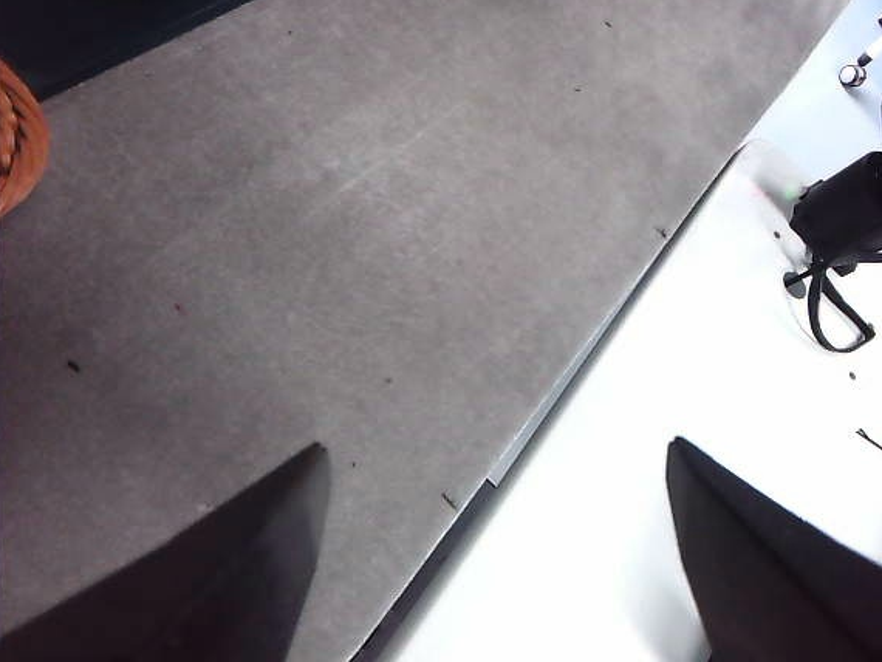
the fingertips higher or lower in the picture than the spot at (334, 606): Higher.
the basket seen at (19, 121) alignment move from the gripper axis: 15.7 centimeters left and 4.3 centimeters up.
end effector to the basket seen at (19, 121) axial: 12.8 centimeters.
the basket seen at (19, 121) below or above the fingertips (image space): Above.
